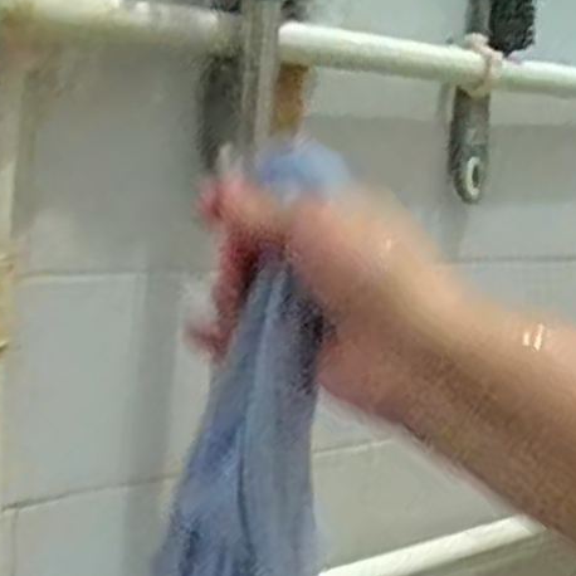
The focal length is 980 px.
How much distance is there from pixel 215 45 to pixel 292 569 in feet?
1.078

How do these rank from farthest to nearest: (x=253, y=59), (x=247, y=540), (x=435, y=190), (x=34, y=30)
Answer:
(x=435, y=190) > (x=253, y=59) > (x=34, y=30) > (x=247, y=540)

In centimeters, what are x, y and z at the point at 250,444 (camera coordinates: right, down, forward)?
(-1.4, 5.8, 36.4)

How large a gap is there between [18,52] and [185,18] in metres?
0.105

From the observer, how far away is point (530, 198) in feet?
3.037

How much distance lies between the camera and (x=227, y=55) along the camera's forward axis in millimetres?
592

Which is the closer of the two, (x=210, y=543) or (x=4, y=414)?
(x=210, y=543)

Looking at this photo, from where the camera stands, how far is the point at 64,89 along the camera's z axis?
0.556 meters

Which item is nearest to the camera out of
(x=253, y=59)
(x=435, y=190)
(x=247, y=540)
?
(x=247, y=540)

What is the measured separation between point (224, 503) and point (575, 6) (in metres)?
0.720

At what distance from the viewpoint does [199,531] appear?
1.258 ft

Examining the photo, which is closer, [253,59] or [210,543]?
[210,543]

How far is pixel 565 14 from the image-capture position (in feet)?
3.106

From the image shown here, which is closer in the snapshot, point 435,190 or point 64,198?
point 64,198

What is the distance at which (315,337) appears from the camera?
360 mm

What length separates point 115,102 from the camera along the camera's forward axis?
0.576m

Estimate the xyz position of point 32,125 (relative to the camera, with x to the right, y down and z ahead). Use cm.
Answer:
(-14.5, -9.2, 55.7)

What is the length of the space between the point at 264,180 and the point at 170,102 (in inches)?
9.44

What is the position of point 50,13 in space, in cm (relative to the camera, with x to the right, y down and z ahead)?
(-12.8, -14.9, 53.3)

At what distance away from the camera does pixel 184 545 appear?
0.390m

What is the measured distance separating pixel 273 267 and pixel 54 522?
1.279ft

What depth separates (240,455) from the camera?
0.365m
